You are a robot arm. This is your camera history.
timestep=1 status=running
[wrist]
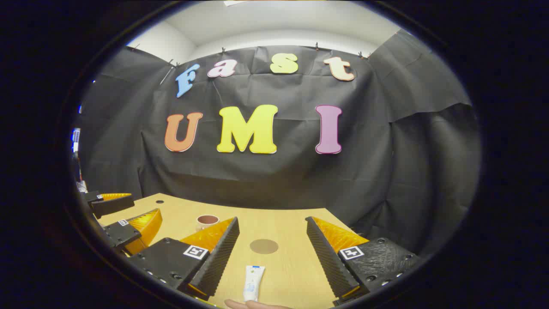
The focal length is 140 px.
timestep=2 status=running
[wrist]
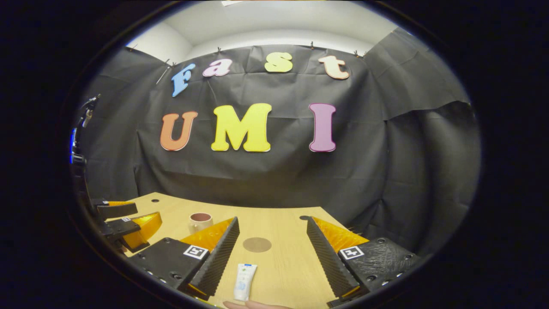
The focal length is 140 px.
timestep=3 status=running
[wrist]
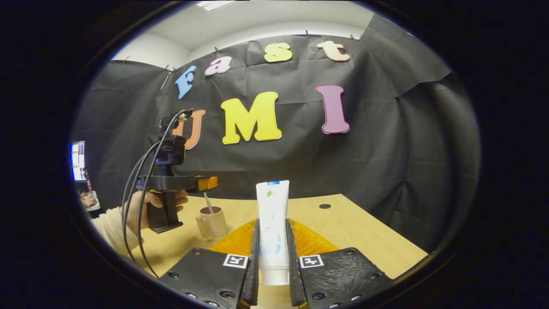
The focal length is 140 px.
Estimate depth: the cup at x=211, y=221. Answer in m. 0.320
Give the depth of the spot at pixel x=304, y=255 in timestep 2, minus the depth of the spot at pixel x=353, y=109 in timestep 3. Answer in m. -0.304
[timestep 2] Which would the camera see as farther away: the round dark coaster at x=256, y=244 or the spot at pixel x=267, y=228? spot at pixel x=267, y=228
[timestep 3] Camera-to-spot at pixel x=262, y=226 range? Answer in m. 0.119
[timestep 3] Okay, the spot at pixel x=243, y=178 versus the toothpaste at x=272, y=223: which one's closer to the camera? toothpaste at x=272, y=223
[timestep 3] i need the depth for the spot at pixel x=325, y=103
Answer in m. 0.632
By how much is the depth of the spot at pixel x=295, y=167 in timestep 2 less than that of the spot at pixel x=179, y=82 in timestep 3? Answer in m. 0.114
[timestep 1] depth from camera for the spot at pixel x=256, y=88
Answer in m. 0.774
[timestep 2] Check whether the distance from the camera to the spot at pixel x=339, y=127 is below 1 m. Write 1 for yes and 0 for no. 1
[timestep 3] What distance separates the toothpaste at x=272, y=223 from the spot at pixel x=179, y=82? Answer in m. 1.438
